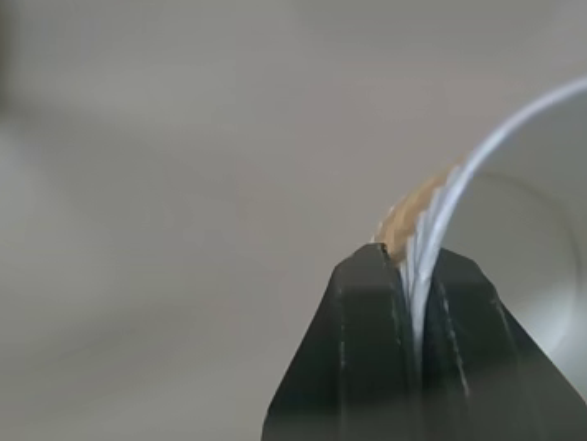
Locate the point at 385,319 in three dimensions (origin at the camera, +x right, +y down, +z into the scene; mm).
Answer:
(10, 11, 70)

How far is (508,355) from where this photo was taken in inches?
2.57

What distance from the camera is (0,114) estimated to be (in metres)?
0.18

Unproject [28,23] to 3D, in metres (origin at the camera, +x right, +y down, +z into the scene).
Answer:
(-0.071, -0.053, 0.178)

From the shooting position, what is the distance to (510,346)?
0.217 ft

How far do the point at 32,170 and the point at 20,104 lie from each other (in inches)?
0.71

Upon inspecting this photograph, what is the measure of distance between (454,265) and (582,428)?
0.02 meters

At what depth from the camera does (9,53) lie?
177 mm

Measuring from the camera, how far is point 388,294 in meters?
0.07

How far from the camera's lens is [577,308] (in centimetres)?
14.5

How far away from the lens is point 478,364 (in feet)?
0.21

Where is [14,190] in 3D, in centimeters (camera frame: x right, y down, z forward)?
(-7.4, -0.8, 17.6)

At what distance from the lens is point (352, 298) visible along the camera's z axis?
0.07 meters

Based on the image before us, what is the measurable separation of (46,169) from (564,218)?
13.3 cm

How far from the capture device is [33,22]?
0.18 meters
